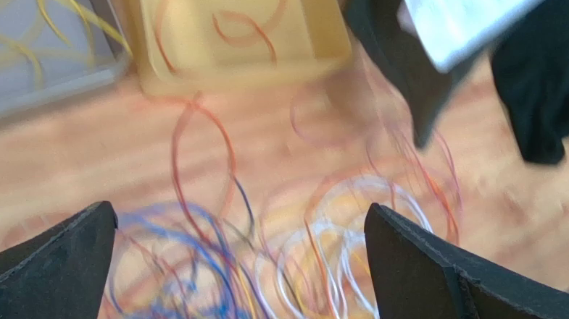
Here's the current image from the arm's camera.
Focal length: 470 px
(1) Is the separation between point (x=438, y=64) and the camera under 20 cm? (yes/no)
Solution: no
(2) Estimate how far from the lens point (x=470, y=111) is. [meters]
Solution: roughly 0.561 m
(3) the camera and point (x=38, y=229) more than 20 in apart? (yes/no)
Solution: no
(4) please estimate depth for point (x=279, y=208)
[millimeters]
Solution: roughly 432 mm
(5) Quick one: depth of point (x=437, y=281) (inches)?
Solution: roughly 3.8 in
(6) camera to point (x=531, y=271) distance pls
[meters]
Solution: roughly 0.554 m
